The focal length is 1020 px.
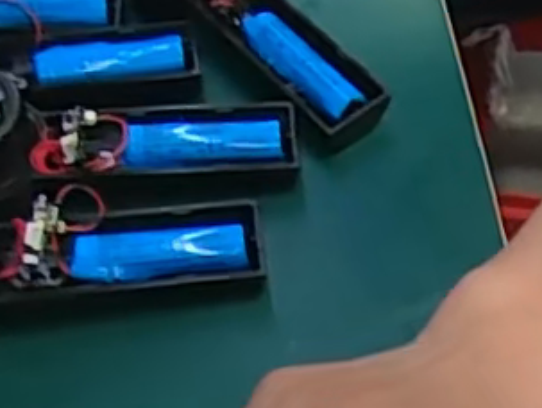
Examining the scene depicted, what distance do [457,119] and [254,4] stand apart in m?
0.109

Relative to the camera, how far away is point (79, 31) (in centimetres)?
48.8

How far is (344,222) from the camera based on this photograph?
436 mm

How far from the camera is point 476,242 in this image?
410mm

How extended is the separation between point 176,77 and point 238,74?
2.8cm

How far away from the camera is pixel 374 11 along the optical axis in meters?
0.509

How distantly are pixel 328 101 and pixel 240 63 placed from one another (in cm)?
4.9

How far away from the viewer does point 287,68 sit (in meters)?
0.462

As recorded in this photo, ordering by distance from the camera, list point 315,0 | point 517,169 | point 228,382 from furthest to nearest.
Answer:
1. point 517,169
2. point 315,0
3. point 228,382

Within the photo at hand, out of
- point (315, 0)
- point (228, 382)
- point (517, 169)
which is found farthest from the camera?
point (517, 169)

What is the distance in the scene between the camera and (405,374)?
0.286 m

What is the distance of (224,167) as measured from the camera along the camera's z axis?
437mm

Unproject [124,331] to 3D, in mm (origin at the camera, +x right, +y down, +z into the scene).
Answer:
(-57, 50, 409)

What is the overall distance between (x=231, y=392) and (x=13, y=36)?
8.03 inches

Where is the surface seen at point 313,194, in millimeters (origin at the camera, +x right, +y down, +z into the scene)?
(19, -4, 446)

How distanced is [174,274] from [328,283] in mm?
63

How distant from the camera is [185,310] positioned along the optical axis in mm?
413

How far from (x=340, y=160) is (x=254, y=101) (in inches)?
1.84

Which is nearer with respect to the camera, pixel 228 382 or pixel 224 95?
pixel 228 382

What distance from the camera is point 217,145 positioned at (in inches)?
17.42

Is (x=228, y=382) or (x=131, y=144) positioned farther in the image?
(x=131, y=144)

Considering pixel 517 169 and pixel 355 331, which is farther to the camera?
pixel 517 169

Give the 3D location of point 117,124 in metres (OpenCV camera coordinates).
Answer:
(-0.066, -0.034, 0.446)
